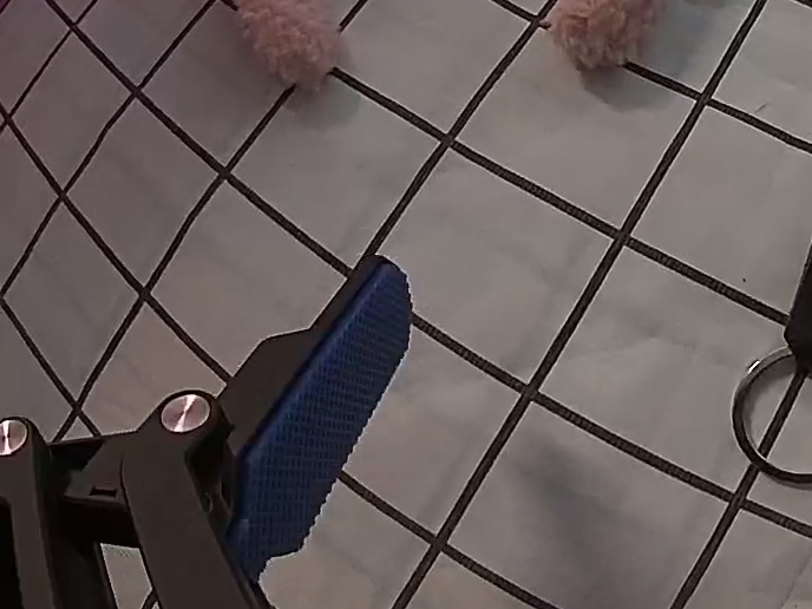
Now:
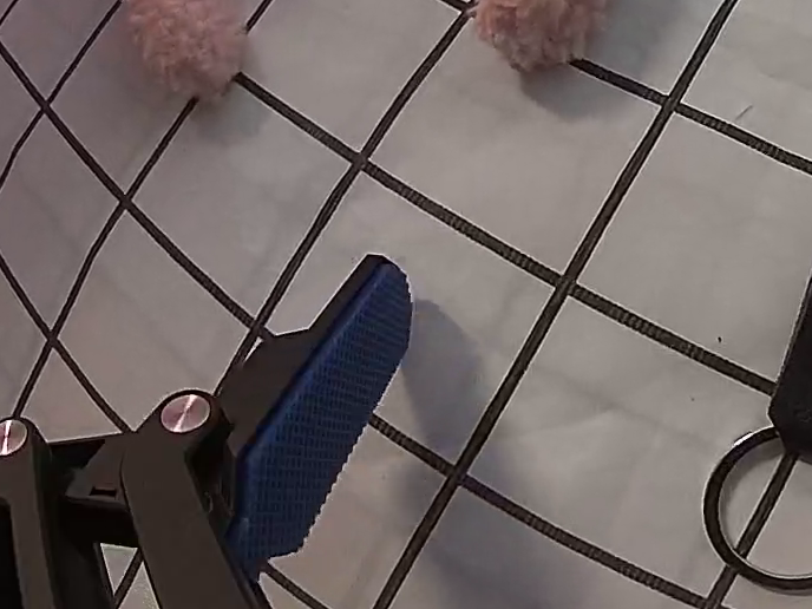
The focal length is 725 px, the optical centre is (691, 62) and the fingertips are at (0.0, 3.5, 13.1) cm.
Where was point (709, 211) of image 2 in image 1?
[735, 181]
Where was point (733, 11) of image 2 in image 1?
[752, 28]
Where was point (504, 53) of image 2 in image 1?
[573, 55]
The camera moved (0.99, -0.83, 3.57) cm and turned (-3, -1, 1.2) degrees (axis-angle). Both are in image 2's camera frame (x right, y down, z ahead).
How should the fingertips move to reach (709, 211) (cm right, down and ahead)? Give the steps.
In image 1: (735, 181)
Lens distortion: small
With the camera's turn undone = (735, 181) rotated by (3, 1, -1.2) degrees = (749, 141)
Shift in y = 141 − 211 = -70 px
Pixels from centre = 141 − 62 = 79 px
Depth = (focal length × move down − pixels from centre × move ahead) / shift = (725 × (-0.83) − 79 × 3.57) / (-70) = (-601.75 − 282.03) / (-70) = -883.78 / (-70) = 12.6 cm
Right of the camera = (x − centre x) × depth / focal length = (709 − 691) × 12.6 / 725 = 0.3 cm
Down from the camera = (y − centre y) × depth / focal length = (211 − 62) × 12.6 / 725 = 2.6 cm
Offset = (right, down, depth) − fingertips = (0.3, 2.6, 12.6) − (0.0, 3.5, 13.1) = (0.3, -0.9, -0.5) cm
If I closed now, would that point be between the fingertips? yes
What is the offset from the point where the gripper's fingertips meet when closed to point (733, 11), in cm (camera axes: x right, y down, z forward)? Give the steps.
In image 1: (752, 28)
Lens distortion: small
With the camera's turn undone = (752, 28) rotated by (3, 1, -1.2) degrees = (764, -12)
Shift in x = 764 − 733 = 31 px
Pixels from centre = 764 − 691 = 73 px
Depth = (focal length × move right − pixels from centre × move ahead) / shift = (725 × 0.99 − 73 × 3.57) / 31 = (717.75 − 260.61) / 31 = 457.14 / 31 = 14.7 cm
Right of the camera = (x − centre x) × depth / focal length = (733 − 691) × 14.7 / 725 = 0.9 cm
Down from the camera = (y − centre y) × depth / focal length = (11 − 62) × 14.7 / 725 = -1.0 cm
Offset = (right, down, depth) − fingertips = (0.9, -1.0, 14.7) − (0.0, 3.5, 13.1) = (0.9, -4.5, 1.6) cm
If I closed now, would that point be between the fingertips? no
